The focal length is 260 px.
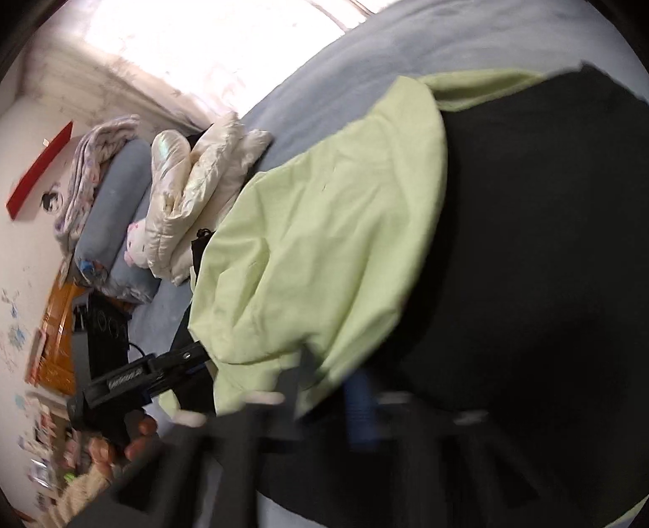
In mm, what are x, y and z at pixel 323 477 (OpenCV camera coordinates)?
(-1, 118, 106)

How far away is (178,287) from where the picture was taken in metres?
0.527

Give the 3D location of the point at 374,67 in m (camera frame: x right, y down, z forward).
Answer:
(0.082, -0.336, 0.335)

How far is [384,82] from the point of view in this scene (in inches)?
11.25

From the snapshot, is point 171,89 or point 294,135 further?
point 171,89

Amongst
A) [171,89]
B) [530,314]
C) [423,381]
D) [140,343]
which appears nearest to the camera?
[530,314]

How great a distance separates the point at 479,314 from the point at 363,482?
101 millimetres

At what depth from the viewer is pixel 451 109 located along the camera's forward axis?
0.554 ft

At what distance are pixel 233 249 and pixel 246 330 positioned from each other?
11.1 centimetres

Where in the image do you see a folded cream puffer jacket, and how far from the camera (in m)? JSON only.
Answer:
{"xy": [201, 177], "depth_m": 0.377}

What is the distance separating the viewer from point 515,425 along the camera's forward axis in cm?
6.5

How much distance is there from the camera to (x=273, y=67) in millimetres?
913

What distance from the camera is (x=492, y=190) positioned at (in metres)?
0.116

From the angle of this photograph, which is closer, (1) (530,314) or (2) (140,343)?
(1) (530,314)

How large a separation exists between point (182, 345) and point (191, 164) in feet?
1.132

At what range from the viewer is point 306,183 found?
23.3 cm

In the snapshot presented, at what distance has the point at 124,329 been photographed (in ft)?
0.716

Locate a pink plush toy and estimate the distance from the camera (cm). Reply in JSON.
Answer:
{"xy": [136, 247], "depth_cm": 64.0}

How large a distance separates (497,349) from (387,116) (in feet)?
0.542
